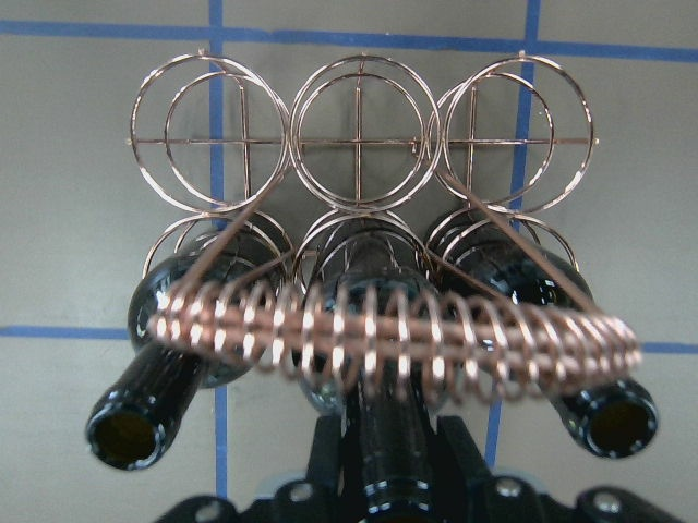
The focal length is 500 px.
1. Give me the range from the camera to pixel (x=580, y=230).
[A] 16 inches [B] 33 inches [C] 8 inches
[A]
2. Give me the range from the camera to pixel (x=23, y=350).
[A] 2 inches [B] 4 inches [C] 16 inches [D] 8 inches
[C]
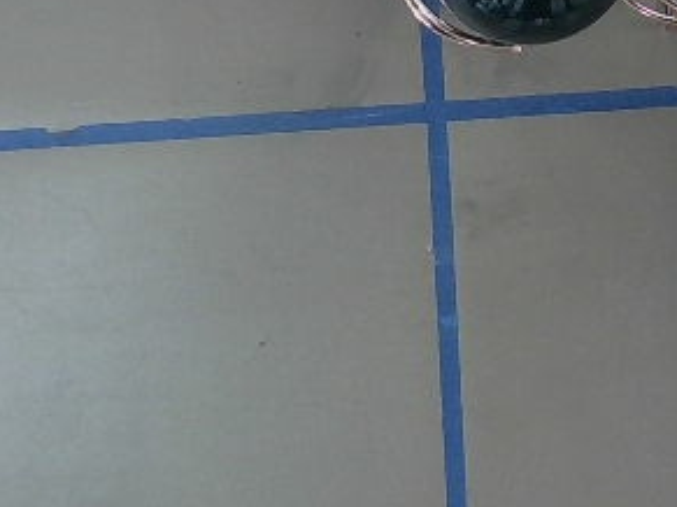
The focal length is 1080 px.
3. Give me the range from the camera to pixel (x=647, y=187).
[A] 5 inches [B] 10 inches [C] 20 inches
[C]
4. Give me the range from the camera to pixel (x=338, y=243).
[A] 13 inches [B] 21 inches
[B]
